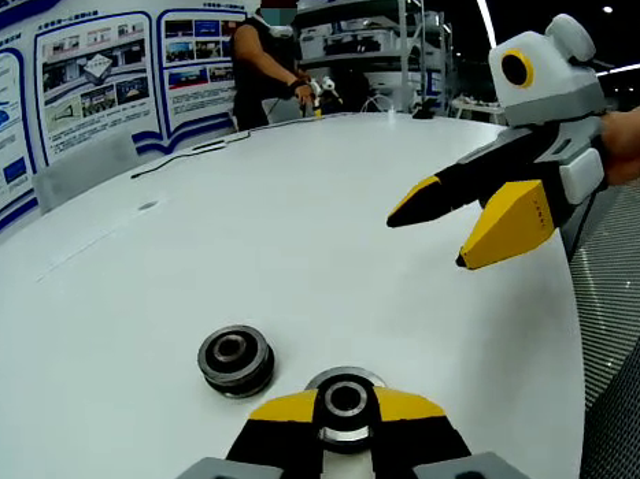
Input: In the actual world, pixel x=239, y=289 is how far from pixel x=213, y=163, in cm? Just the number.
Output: 55
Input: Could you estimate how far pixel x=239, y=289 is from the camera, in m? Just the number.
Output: 0.23
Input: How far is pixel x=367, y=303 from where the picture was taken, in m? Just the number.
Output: 0.20
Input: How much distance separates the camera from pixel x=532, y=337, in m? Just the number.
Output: 0.15
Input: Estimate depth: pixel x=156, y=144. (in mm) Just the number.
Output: 1963
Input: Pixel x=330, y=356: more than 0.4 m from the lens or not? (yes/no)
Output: No.
